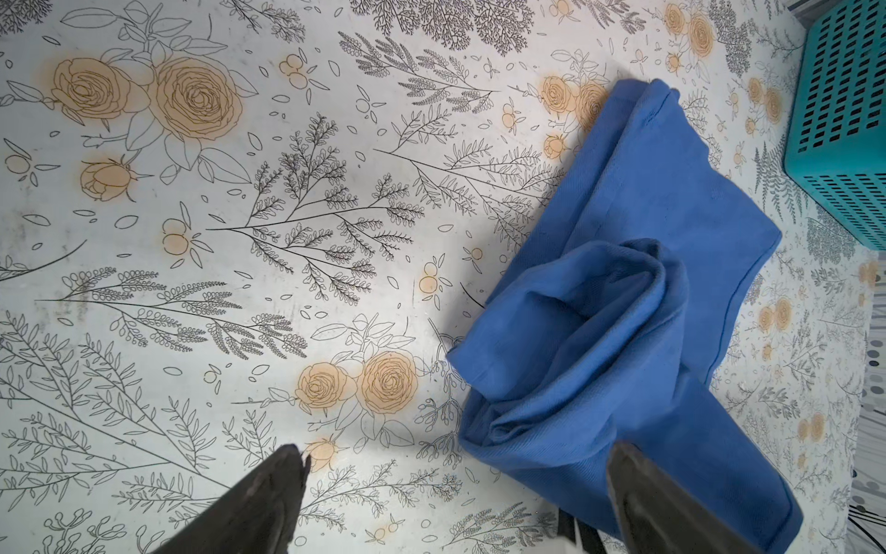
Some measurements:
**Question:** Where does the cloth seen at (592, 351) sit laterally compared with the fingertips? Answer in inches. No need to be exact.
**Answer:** right: 3

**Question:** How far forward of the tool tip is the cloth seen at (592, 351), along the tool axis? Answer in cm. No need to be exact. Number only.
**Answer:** 8

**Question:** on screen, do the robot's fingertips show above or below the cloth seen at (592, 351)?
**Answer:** below

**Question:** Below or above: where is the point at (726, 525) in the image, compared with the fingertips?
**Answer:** below

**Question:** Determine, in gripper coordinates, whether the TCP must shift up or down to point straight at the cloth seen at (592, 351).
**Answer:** down

